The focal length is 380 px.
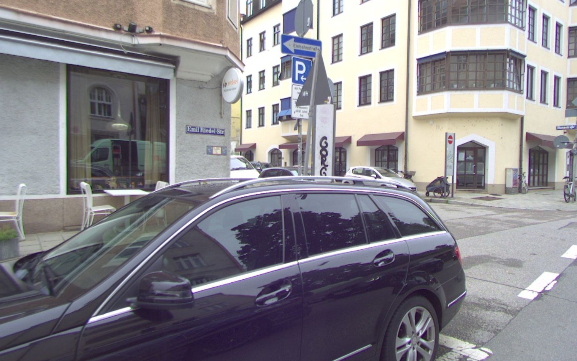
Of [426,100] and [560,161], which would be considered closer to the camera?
[426,100]

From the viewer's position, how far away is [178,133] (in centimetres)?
863

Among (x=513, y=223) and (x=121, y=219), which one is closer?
(x=121, y=219)

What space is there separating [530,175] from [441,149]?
5.78m

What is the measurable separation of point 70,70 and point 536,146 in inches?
960

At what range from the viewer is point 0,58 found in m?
6.60

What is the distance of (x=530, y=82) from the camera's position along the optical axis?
21265 millimetres

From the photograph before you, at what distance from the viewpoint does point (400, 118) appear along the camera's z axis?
22.0 m

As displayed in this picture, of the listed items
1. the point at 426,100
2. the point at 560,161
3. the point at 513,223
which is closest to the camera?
the point at 513,223

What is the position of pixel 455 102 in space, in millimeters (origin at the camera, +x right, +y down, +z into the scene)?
(8432, -3782, 19117)

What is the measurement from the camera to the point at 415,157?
21.3 metres

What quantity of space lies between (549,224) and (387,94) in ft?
46.9

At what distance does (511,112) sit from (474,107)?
6.59 feet

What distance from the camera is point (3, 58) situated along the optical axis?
21.8ft

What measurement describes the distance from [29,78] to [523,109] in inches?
834

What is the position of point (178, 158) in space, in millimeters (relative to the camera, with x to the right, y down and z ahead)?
(-2500, -487, 8648)

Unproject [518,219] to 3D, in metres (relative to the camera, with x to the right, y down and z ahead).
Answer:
(6.67, 1.07, 11.01)

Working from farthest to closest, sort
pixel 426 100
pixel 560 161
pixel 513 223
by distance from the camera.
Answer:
pixel 560 161, pixel 426 100, pixel 513 223

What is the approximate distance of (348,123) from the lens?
25370 millimetres

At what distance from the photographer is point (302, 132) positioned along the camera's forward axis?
5881mm

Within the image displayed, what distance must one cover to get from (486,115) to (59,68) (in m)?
18.8

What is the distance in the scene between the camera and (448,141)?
17.2m

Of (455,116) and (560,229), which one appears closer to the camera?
(560,229)
